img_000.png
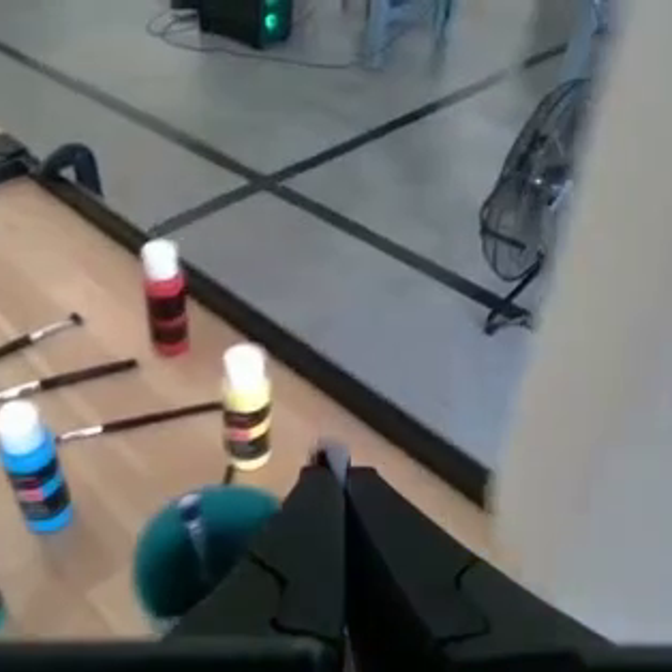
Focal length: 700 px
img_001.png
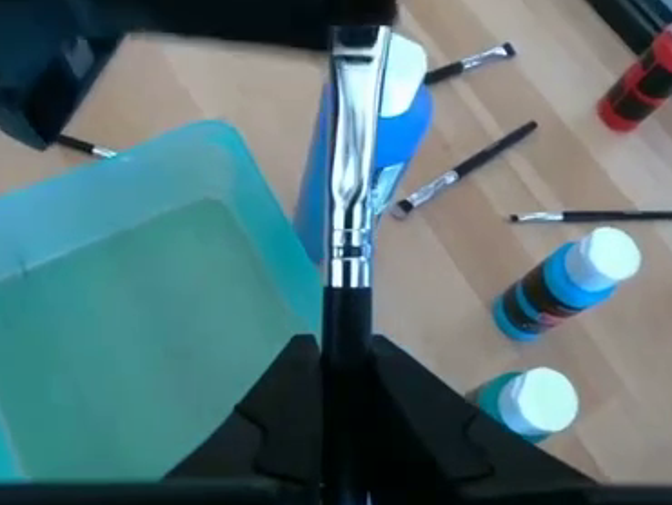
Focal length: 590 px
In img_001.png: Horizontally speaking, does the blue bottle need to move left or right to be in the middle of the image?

Left.

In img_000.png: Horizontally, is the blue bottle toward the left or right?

Left.

